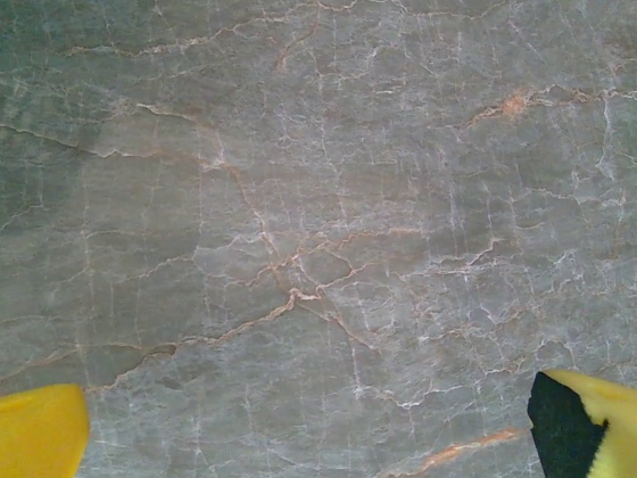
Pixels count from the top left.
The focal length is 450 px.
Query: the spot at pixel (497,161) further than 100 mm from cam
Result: yes
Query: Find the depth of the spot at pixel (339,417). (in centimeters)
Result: 20
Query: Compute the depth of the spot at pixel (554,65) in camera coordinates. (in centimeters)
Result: 24
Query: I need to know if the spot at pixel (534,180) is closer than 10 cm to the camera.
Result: no
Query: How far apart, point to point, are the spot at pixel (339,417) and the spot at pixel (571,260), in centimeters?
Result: 15
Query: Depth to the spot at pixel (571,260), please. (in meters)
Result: 0.24
